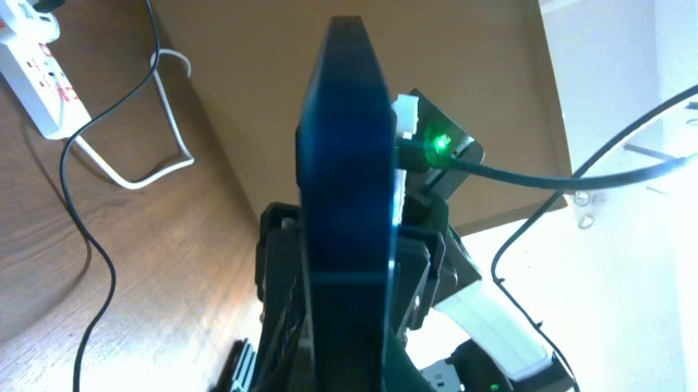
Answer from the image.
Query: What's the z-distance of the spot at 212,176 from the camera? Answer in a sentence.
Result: The depth of the spot at 212,176 is 78.1 centimeters.
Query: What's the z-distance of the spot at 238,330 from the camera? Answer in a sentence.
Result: The depth of the spot at 238,330 is 67.4 centimeters.
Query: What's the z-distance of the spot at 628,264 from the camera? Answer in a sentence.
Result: The depth of the spot at 628,264 is 224.8 centimeters.
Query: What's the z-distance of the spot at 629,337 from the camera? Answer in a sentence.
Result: The depth of the spot at 629,337 is 241.5 centimeters.
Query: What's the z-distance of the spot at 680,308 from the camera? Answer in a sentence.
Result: The depth of the spot at 680,308 is 232.3 centimeters.
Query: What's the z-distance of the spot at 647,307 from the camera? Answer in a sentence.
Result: The depth of the spot at 647,307 is 233.3 centimeters.
